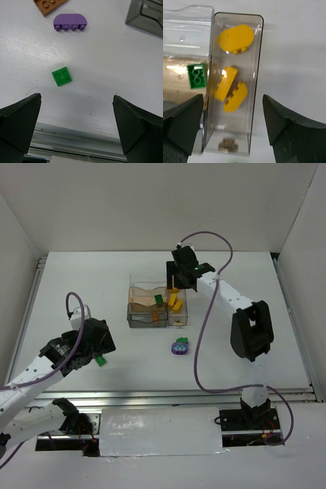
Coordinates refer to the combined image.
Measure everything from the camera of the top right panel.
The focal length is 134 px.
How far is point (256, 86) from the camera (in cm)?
27.2
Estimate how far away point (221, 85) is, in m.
0.243
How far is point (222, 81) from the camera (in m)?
0.242
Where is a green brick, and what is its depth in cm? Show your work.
Location: (197, 76)
Edge pixels: (196, 64), (198, 88)
Size in pixels = √((198 - 196)² + (88 - 64)²) = 24 px
Physical size ≈ 4.6 cm
Depth = focal length · physical size / size in pixels = 134 · 4.6 / 24 = 25.7 cm
